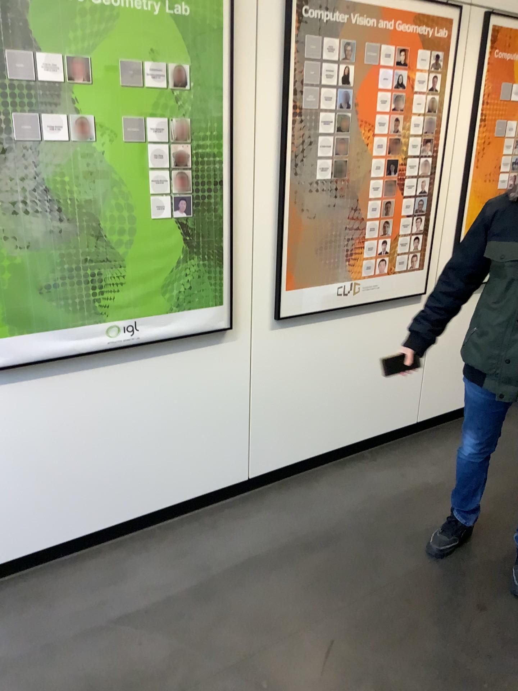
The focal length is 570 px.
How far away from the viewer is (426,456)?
10.1 feet

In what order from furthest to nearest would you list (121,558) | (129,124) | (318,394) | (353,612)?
(318,394) → (121,558) → (353,612) → (129,124)

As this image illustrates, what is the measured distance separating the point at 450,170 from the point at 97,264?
1.76 m

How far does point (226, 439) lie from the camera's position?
254 cm

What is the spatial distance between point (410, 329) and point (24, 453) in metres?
1.49

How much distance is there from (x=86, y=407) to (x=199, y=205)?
0.86 metres

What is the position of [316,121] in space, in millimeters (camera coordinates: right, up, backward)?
(229, 858, -2279)

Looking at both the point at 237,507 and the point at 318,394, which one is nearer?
the point at 237,507

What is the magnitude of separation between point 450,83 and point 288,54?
2.92 feet

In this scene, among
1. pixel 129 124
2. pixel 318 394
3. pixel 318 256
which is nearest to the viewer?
pixel 129 124

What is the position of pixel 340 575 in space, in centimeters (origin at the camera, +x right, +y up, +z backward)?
(32, -91, -221)

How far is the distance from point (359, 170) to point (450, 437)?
1.66 meters

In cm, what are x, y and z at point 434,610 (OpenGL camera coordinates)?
(63, -97, -206)

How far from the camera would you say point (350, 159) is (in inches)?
95.7

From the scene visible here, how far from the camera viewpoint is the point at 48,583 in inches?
83.9

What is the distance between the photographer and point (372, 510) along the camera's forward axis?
102 inches

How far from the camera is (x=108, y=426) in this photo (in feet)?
7.24

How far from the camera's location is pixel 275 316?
8.14ft

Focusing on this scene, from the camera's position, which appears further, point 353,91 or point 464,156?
point 464,156

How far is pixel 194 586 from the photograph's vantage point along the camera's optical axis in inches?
84.5

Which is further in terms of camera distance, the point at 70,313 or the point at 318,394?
the point at 318,394

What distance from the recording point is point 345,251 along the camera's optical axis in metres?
2.56

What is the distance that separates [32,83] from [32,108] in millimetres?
67
